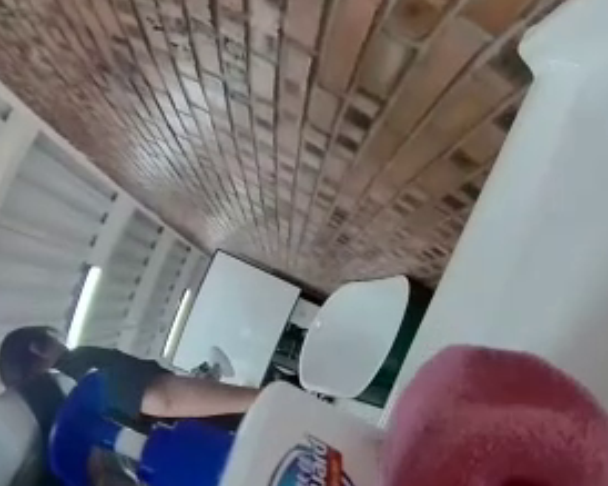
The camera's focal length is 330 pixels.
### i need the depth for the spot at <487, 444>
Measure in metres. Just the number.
0.069

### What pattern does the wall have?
Rows of bricks in mixed brown tones

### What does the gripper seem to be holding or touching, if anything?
Unclear; a white bottle with a blue top is close by

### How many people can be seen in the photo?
There is one person in view.

